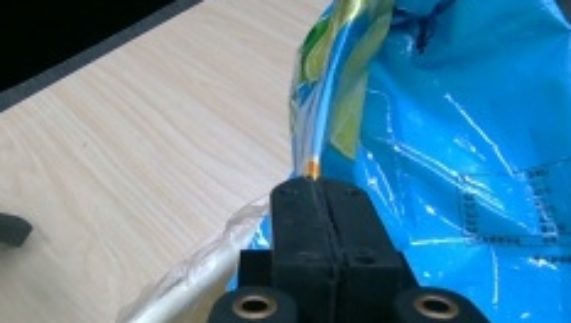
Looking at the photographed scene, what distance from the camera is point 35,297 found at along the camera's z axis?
1.123 ft

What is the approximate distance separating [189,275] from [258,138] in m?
0.252

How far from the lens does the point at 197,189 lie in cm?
39.5

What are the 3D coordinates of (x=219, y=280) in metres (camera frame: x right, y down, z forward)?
(-0.024, 0.042, 0.188)

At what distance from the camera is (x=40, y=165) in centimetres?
41.4

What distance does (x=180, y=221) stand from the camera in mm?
378

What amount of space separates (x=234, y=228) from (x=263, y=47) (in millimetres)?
339

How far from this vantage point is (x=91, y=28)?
101.4 cm

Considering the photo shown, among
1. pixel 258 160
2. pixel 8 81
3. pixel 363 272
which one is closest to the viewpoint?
pixel 363 272

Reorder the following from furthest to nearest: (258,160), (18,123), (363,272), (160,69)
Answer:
(160,69) → (18,123) → (258,160) → (363,272)

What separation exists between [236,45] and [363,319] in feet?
1.497

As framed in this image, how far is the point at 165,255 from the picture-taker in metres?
0.361

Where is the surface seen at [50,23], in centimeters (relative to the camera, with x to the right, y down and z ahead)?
(-41.3, -24.3, 93.0)

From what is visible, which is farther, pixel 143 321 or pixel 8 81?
pixel 8 81

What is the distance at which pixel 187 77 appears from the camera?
48.1 centimetres

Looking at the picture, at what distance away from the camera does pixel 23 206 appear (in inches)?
15.30

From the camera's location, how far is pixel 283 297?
0.235 ft

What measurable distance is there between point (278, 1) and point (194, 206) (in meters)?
0.268

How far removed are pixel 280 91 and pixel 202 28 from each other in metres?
0.123

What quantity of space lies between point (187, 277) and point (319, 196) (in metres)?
0.093

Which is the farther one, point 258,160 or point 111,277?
point 258,160

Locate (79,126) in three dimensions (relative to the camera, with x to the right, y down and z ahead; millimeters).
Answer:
(-172, -30, 441)
